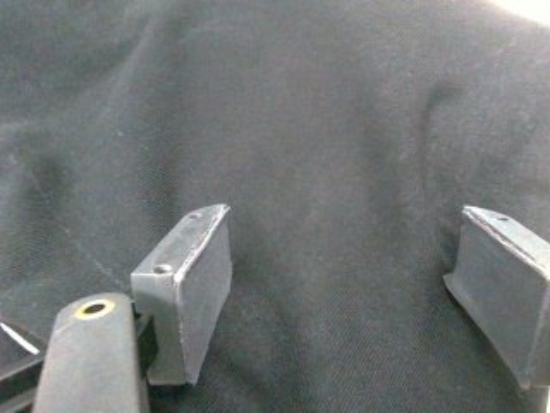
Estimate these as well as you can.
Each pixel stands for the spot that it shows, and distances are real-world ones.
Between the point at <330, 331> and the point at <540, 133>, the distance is 12.7 cm.
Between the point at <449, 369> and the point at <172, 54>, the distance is 17.4 cm.
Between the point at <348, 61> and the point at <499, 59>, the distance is 7.4 cm.
